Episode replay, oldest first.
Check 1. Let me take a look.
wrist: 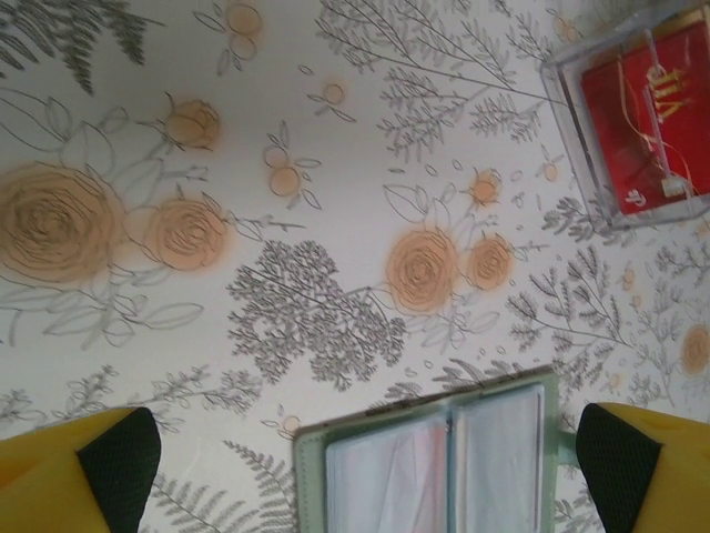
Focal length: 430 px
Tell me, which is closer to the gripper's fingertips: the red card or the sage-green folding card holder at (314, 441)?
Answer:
sage-green folding card holder
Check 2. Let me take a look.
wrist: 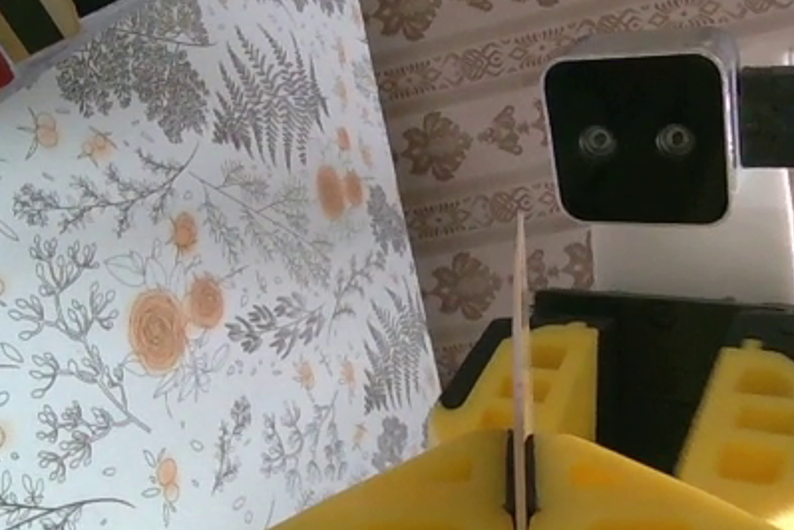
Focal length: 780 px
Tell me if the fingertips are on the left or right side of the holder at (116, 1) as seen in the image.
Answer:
right
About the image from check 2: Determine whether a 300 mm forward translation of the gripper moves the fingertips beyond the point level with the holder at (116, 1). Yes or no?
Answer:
yes
